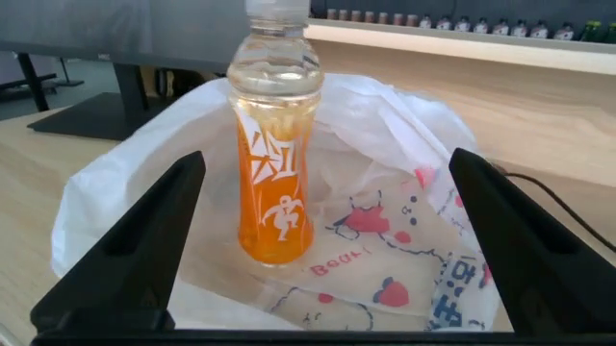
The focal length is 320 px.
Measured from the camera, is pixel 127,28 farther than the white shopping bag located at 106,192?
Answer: Yes
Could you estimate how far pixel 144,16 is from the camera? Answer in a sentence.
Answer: The camera sees pixel 144,16 at a depth of 18.9 inches.
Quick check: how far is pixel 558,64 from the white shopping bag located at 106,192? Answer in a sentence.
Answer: From pixel 558,64 to the white shopping bag located at 106,192 it is 17.1 inches.
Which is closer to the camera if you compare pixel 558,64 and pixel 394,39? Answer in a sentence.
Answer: Depth-wise, of pixel 558,64 and pixel 394,39, the nearer is pixel 558,64.
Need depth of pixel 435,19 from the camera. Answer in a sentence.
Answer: From the lens, pixel 435,19 is about 64.4 inches away.
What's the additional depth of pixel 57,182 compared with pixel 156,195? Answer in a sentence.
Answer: The difference in camera distance, pixel 57,182 minus pixel 156,195, is 12.2 inches.
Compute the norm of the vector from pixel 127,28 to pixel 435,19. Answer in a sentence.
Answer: Between pixel 127,28 and pixel 435,19, the distance is 63.9 inches.
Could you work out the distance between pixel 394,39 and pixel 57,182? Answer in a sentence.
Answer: From pixel 394,39 to pixel 57,182 it is 18.5 inches.
